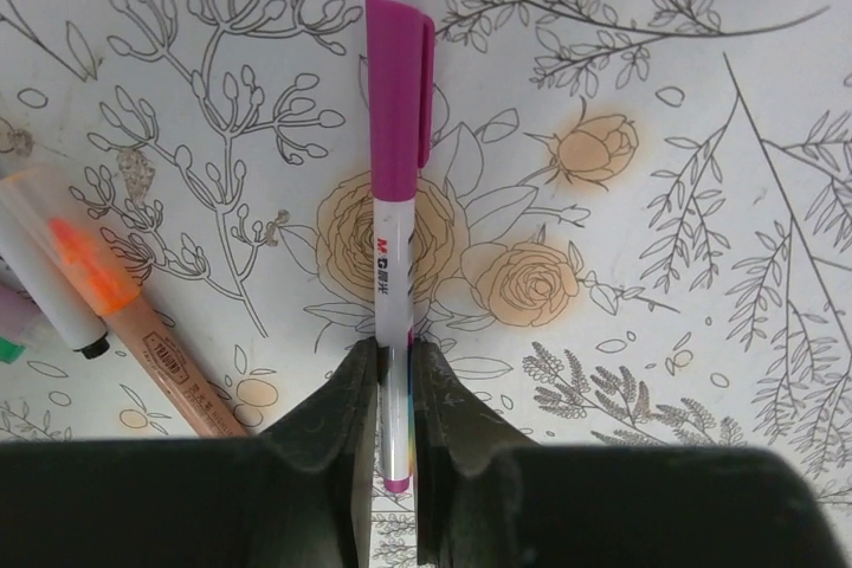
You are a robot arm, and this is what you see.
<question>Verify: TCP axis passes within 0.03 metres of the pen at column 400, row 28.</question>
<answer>No.</answer>
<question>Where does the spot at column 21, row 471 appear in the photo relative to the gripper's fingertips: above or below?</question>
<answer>Below.</answer>
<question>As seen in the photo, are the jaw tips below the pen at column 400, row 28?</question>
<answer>Yes.</answer>
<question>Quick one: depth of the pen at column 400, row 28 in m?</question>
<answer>Roughly 0.096 metres.</answer>
